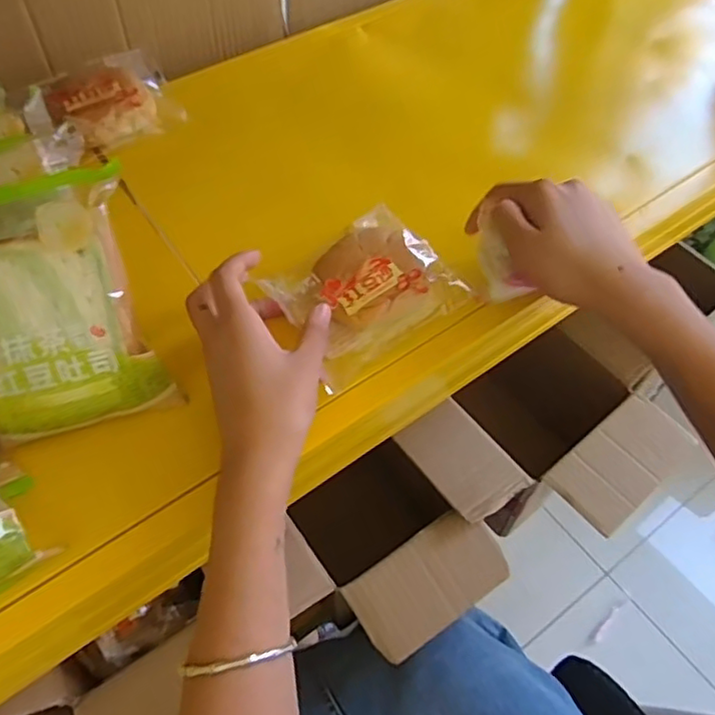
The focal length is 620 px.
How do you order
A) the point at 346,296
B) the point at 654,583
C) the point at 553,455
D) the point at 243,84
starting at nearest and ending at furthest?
1. the point at 346,296
2. the point at 243,84
3. the point at 553,455
4. the point at 654,583

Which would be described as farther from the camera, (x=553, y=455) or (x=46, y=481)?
(x=553, y=455)

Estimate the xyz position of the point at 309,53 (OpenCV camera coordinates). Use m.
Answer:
(-0.047, -0.303, 0.620)

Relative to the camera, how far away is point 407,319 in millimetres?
409

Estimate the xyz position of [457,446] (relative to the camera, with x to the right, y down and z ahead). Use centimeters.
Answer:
(9.4, 8.4, 58.7)

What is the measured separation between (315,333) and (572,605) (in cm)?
85.6

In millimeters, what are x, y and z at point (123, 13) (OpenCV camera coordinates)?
(-212, -312, 565)

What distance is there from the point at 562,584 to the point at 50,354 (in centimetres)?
93.9

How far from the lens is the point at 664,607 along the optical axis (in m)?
1.003

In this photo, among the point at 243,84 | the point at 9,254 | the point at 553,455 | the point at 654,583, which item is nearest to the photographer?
the point at 9,254

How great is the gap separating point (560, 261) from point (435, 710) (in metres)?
0.371

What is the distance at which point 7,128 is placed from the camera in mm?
408

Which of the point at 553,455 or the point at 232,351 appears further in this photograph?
the point at 553,455

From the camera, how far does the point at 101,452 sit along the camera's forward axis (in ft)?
1.255

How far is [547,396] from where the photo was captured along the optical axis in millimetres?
726

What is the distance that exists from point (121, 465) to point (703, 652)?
973 mm

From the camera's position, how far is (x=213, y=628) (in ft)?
0.975

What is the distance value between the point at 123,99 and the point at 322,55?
0.208 m

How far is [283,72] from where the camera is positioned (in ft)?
1.979

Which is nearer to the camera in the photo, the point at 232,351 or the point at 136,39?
the point at 232,351

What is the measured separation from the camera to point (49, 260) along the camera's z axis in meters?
0.345

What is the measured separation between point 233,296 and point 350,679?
0.377m

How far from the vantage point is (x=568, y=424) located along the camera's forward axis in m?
0.706
